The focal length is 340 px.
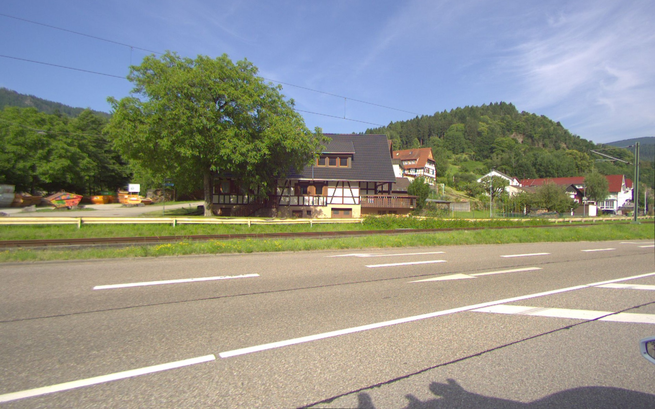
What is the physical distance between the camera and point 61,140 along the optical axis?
5292 centimetres

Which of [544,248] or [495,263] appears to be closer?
[495,263]

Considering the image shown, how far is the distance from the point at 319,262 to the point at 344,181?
25.6 m

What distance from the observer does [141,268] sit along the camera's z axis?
7.49m

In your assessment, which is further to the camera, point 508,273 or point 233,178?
point 233,178

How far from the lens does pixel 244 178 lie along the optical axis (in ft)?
91.5

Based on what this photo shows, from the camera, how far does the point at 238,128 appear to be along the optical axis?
28212 millimetres

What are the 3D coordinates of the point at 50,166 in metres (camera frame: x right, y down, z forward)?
(-41.83, -5.79, 50.31)

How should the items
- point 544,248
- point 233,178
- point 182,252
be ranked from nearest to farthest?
point 182,252 → point 544,248 → point 233,178

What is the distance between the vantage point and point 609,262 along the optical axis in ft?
33.1

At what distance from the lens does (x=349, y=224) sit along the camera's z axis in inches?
881

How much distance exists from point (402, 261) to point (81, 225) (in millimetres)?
14725

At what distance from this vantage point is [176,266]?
7.67 metres

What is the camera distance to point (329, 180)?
33.9 m

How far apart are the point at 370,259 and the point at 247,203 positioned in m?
25.1

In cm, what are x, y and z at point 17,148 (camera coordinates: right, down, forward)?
(-4437, -803, 4765)

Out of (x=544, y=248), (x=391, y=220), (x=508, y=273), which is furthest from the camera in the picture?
(x=391, y=220)

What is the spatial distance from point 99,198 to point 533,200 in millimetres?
78076

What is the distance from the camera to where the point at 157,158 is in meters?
25.9

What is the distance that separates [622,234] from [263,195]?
28.8 metres

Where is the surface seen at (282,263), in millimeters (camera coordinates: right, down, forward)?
(-1186, 1379, 8460)

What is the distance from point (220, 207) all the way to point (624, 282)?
31601mm

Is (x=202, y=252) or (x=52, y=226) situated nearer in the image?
(x=202, y=252)
